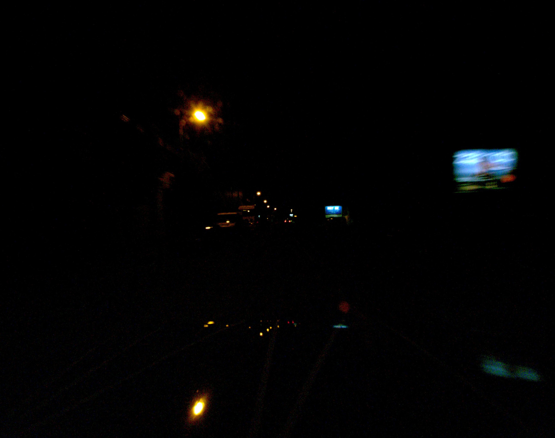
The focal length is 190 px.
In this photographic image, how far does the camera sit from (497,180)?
11.4 m

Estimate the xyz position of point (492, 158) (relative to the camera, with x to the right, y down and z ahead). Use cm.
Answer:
(1250, -368, 1141)

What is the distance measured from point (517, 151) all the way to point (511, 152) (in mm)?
279

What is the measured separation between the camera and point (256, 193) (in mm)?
57735

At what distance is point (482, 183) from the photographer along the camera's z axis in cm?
1145

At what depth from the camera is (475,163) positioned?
11428 mm

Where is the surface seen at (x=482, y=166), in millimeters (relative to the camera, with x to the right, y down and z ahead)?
(11917, -3190, 11416)

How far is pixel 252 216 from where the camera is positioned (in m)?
25.8

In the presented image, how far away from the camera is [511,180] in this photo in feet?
37.6

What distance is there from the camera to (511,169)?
37.6 feet

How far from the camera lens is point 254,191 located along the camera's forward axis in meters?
57.7

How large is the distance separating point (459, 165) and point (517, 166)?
3.35m

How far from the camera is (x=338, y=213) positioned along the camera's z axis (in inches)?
1709

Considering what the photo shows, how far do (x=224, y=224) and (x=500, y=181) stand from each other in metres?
18.0

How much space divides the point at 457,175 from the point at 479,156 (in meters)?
1.73

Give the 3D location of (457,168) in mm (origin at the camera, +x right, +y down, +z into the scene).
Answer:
(10450, -3078, 11416)
